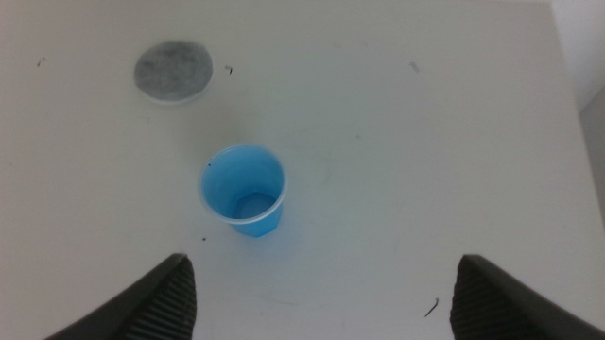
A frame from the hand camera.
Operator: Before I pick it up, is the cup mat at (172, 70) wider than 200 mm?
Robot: No.
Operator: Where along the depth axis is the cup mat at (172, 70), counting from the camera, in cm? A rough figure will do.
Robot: 46 cm, roughly.
